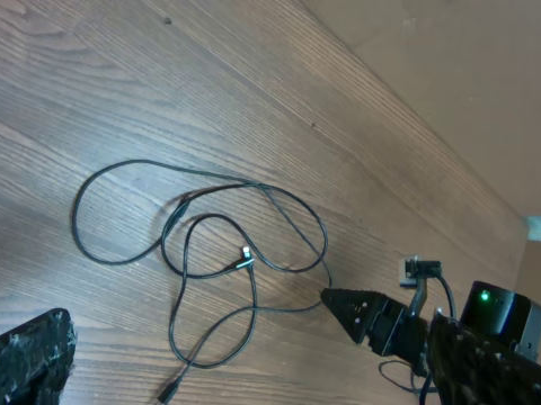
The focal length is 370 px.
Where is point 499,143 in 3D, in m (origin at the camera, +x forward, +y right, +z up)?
(0.715, 0.440, 0.114)

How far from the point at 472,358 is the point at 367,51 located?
62.9 cm

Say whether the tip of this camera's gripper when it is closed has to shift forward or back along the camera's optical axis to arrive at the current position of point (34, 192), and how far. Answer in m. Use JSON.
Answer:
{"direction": "forward", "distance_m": 0.294}

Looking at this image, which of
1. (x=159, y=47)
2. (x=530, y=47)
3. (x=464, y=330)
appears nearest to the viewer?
(x=464, y=330)

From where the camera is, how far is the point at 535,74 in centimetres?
53.9

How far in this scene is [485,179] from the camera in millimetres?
860

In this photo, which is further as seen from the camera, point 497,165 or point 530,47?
point 497,165

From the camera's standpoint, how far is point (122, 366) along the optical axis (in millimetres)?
445

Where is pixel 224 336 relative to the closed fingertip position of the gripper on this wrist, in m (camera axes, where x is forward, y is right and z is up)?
(0.425, -0.061, -0.158)

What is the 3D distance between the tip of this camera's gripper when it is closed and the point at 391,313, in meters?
0.383

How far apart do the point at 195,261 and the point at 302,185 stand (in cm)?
20.8

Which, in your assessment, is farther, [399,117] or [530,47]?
[399,117]

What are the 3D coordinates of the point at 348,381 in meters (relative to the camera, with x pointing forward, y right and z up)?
(0.654, 0.139, -0.320)

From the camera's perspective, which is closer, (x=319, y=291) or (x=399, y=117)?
(x=319, y=291)

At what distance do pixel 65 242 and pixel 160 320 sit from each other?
0.153 m

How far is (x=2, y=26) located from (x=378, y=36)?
50.6 cm

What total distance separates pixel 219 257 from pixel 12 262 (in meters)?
0.243

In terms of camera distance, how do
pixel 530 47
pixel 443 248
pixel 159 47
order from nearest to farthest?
pixel 159 47 < pixel 530 47 < pixel 443 248

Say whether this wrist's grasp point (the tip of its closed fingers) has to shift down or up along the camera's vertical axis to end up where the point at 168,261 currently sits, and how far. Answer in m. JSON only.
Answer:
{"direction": "down", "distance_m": 0.043}

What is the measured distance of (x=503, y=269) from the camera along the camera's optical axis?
0.924m

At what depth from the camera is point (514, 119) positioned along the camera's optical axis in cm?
64.2

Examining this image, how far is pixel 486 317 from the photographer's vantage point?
0.402 m

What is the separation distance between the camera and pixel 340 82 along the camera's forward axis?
623mm

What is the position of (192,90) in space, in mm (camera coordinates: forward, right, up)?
(483, -105, 149)

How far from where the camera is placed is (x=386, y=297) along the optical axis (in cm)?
44.2

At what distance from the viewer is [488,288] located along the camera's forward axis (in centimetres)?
41.7

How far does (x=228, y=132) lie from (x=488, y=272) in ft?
2.435
